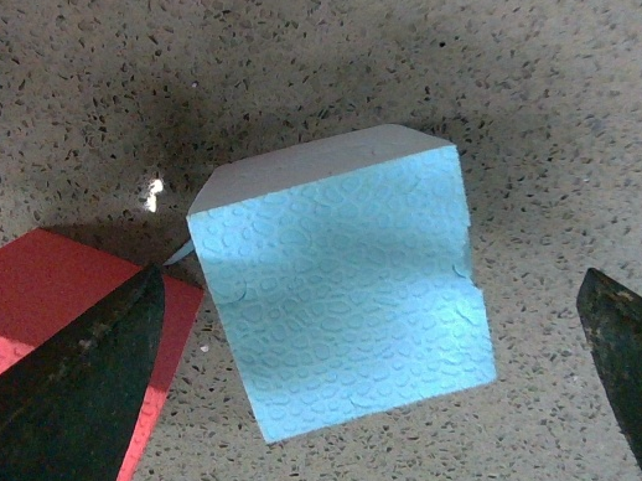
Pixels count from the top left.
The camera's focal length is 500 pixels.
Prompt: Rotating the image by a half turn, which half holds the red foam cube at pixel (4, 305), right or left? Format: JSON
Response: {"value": "right"}

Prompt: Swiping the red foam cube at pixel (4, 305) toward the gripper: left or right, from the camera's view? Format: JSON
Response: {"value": "right"}

